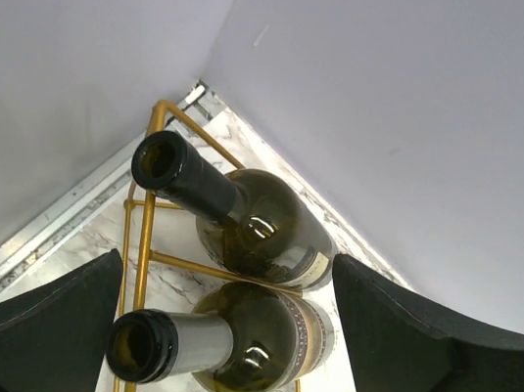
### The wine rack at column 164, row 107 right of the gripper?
Nope.

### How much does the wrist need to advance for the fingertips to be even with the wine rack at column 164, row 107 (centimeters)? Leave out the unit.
9.3

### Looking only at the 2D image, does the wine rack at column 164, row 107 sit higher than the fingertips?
Yep.

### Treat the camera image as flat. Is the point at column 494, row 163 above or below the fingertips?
Above.

